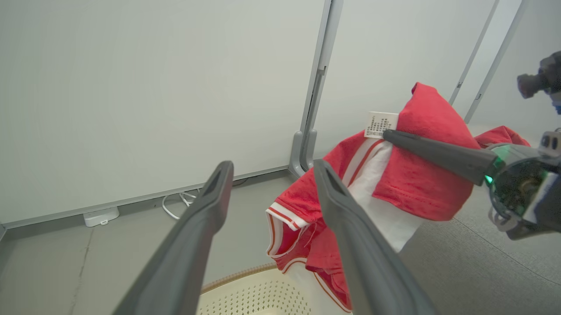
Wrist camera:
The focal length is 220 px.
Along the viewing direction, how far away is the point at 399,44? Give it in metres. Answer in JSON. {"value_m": 0.916}
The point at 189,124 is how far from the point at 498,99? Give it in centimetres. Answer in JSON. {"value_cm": 156.0}
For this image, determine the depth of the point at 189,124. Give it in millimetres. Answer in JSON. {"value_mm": 660}
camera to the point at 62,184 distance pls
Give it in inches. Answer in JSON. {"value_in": 22.0}
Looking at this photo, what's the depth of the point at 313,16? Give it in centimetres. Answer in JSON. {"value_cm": 69.2}
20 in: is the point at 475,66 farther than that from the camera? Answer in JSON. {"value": true}
